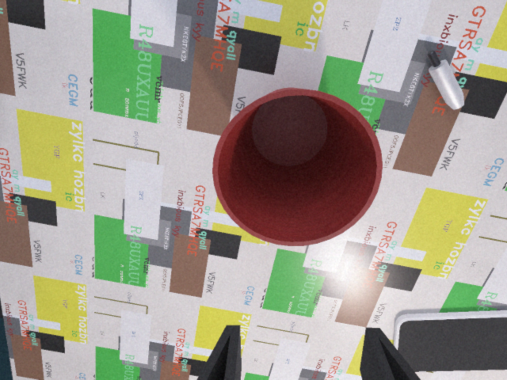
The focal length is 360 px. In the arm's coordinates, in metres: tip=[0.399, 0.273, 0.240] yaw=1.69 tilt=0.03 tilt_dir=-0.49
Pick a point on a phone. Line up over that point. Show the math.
Phone: at (480, 340)
Spot straight below the gripper: (284, 145)
Error right in the picture ≈ 0.195 m
Error up in the picture ≈ -0.197 m
Picture right, in the arm's axes = (cos(yaw), sin(yaw)) = (cos(1.69), sin(1.69)) = (-0.119, 0.993)
Picture up, in the arm's axes = (-sin(yaw), cos(yaw)) = (-0.993, -0.119)
Move = error right · picture right + error up · picture up = 0.195 · (-0.119, 0.993) + (-0.197) · (-0.993, -0.119) = (0.172, 0.217) m
New position = tip + move = (0.399, 0.273) + (0.172, 0.217) = (0.571, 0.490) m
Distance to move = √(0.172² + 0.217²) = 0.277 m
Lined up before moving (within 0.02 m)? 0.277 ≥ 0.02, so no
